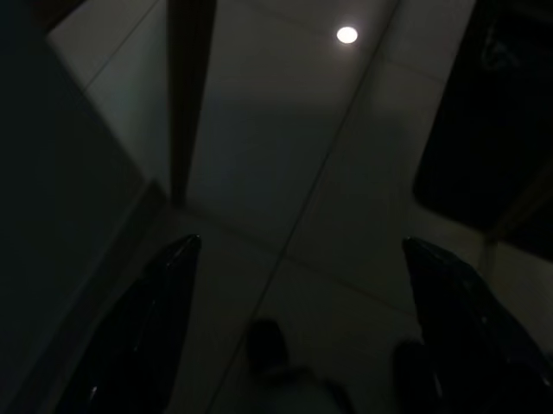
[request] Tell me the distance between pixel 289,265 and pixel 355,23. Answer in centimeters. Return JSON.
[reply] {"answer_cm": 68.8}
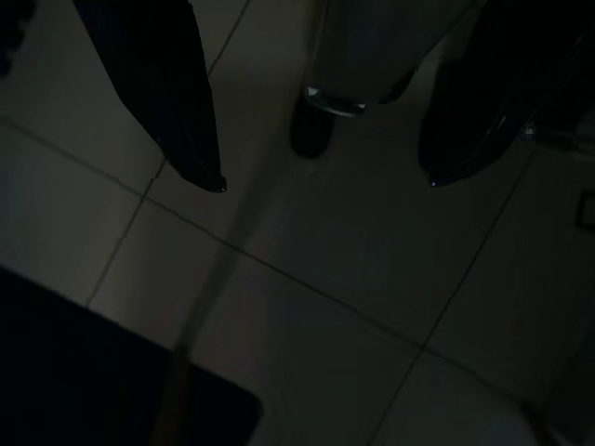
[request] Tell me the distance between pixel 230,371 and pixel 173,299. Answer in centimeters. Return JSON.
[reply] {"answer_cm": 16.8}
